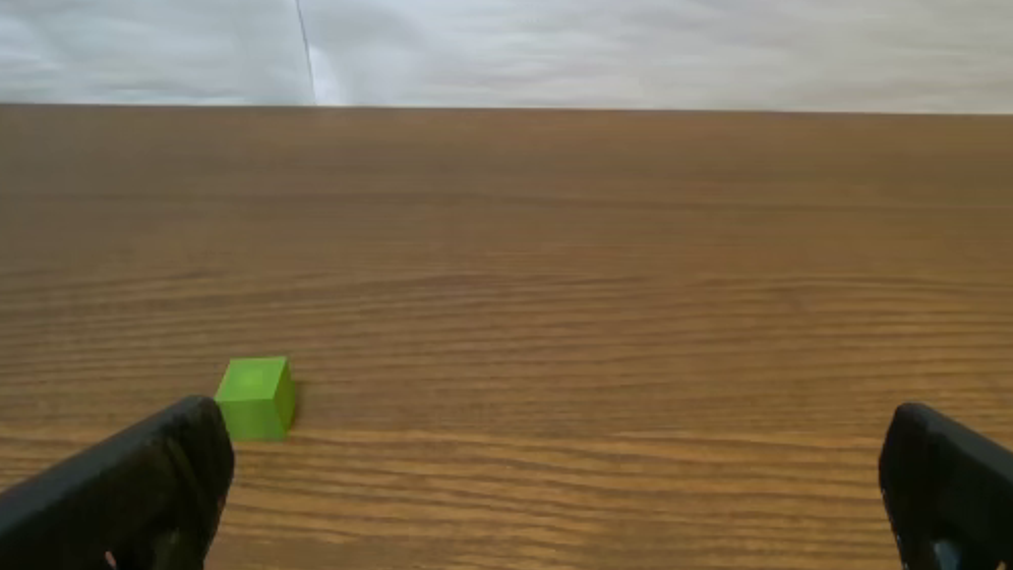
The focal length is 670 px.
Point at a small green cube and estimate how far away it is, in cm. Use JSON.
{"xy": [255, 395], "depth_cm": 29.5}
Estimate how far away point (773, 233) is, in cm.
45.8
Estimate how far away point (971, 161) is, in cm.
54.9
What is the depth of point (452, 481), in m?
0.287
